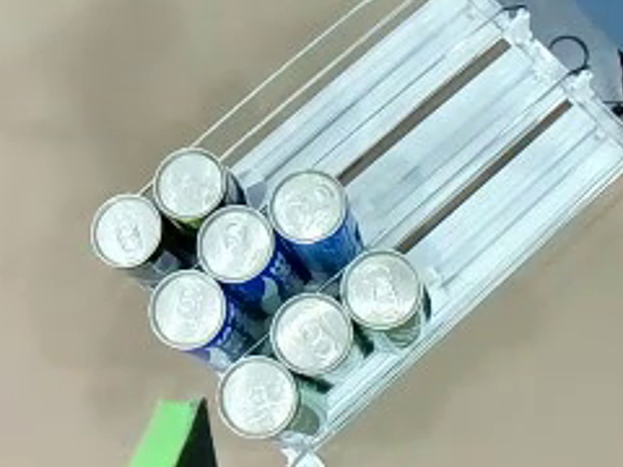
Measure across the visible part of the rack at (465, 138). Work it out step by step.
True span ≈ 25.9 cm
Edges: (266, 80), (474, 305)
Apparent span = √((474 − 266)² + (305 − 80)²) = 306 px
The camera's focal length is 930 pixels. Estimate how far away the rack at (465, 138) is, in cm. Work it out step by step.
Depth = focal length × true span / apparent span = 930 × 25.9 / 306 = 78.7 cm
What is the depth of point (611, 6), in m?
0.49
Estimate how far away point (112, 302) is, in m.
0.73
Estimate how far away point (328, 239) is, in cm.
60.1
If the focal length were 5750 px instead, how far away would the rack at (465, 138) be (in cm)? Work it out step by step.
Depth = focal length × true span / apparent span = 5750 × 25.9 / 306 = 486.7 cm
